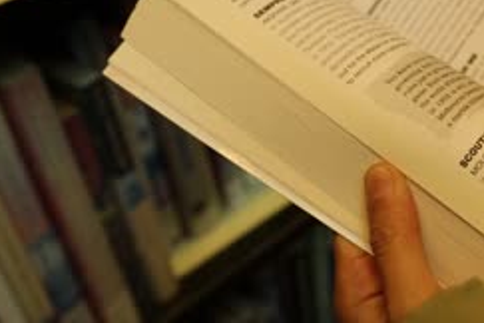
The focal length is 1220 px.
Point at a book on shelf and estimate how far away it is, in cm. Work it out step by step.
Pixel: (116, 180)
Edges: (68, 60), (164, 302)
Size in pixels = sqrt((164 - 68)**2 + (302 - 60)**2) = 260 px
Real size ~ 20.0 cm
Distance = focal length * real size / size in pixels = 1220 * 20.0 / 260 = 93.8 cm
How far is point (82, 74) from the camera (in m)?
0.900
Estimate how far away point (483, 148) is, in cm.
74.6
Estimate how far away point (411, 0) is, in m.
0.851
